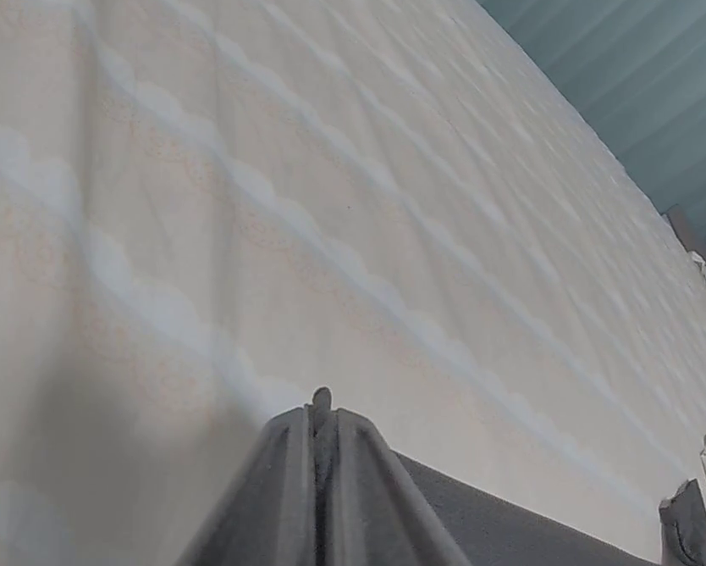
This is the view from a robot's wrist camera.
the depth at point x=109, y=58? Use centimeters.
Depth: 16.4 cm.
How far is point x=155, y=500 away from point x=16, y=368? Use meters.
About 0.054 m.
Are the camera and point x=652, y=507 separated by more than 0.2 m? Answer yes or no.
Yes.
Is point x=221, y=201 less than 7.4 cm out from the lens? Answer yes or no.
No.
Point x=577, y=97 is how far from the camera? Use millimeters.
Approximately 1269 mm.
